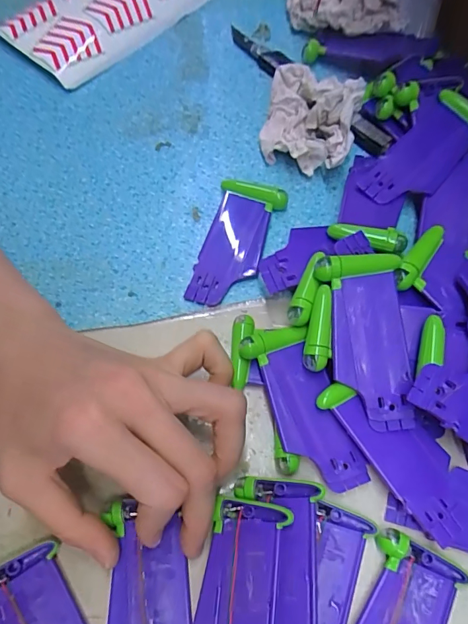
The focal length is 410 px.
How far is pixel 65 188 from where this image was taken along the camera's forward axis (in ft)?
0.95

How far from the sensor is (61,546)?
0.18 m

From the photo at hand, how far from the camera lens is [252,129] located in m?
0.32

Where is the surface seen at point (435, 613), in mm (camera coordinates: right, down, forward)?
(94, 139, 166)

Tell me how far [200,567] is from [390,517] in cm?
9.9

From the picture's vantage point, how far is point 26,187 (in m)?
0.29

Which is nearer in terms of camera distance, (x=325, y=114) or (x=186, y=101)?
(x=325, y=114)

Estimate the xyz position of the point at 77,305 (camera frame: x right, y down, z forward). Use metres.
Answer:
(-0.094, -0.001, 0.247)

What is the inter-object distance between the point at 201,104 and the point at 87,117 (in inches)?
3.28

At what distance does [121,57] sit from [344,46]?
167mm

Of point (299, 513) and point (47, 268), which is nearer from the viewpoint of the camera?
point (299, 513)

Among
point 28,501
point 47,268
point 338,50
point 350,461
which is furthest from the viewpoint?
point 338,50

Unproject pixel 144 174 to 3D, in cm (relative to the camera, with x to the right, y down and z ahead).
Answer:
(-6.1, -8.9, 29.8)

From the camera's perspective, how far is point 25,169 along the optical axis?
299 millimetres

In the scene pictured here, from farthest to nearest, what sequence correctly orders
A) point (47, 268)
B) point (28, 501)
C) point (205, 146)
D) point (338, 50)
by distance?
point (338, 50), point (205, 146), point (47, 268), point (28, 501)

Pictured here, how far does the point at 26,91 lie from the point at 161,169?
0.13 m

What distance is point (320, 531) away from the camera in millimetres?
184

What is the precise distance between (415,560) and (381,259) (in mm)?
150

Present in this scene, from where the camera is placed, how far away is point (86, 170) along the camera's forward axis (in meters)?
0.30

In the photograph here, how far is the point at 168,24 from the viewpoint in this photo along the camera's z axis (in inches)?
14.71

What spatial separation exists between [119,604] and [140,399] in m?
0.10

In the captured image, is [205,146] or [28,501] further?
[205,146]

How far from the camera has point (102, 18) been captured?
0.35 meters
